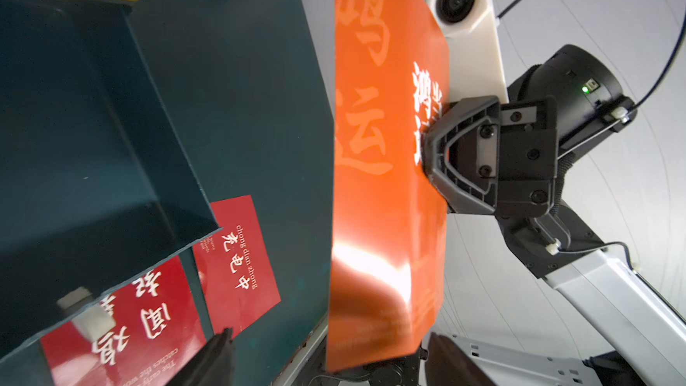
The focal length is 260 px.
lateral offset of the red postcard @ (235, 272) from the gripper fingers in m?
=> Left by 0.109 m.
Along the gripper's forward direction, how far do the fingertips have left to the red postcard @ (235, 272) in m?
=> 0.169 m.
